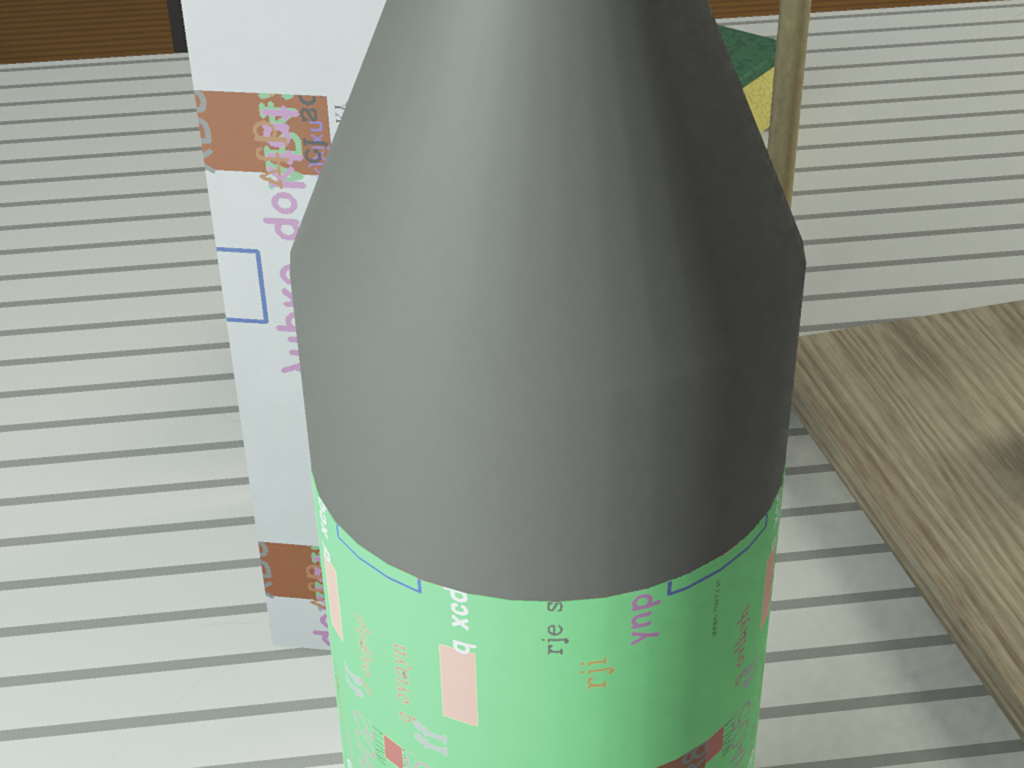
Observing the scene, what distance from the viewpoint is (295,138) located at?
1.113 feet

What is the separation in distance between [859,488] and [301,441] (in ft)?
0.58

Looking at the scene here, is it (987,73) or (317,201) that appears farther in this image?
(987,73)

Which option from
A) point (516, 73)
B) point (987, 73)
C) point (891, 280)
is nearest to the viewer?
point (516, 73)

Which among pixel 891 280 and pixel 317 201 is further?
pixel 891 280

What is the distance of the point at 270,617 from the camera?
42.3cm

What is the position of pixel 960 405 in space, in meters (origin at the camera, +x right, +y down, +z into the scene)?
(0.141, 0.007, 0.497)

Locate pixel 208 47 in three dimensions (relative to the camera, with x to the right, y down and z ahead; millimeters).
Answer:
(-63, -70, 330)

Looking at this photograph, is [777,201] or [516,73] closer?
[516,73]

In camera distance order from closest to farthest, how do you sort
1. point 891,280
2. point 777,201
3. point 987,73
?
1. point 777,201
2. point 891,280
3. point 987,73

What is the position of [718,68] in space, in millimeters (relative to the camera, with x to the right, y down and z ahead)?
(27, -42, 209)

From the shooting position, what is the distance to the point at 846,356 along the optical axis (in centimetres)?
52.0

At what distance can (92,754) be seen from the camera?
1.311ft

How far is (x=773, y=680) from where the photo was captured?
0.42 metres

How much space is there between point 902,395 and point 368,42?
24.6cm

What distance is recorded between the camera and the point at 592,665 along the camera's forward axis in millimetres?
233

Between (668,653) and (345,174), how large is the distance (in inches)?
3.36

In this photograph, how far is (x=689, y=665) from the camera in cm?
24.1

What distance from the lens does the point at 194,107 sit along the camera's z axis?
709mm

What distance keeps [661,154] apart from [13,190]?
50.0cm

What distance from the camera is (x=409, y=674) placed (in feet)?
0.80

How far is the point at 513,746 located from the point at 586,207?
8.9 centimetres

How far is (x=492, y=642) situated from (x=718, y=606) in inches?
1.37
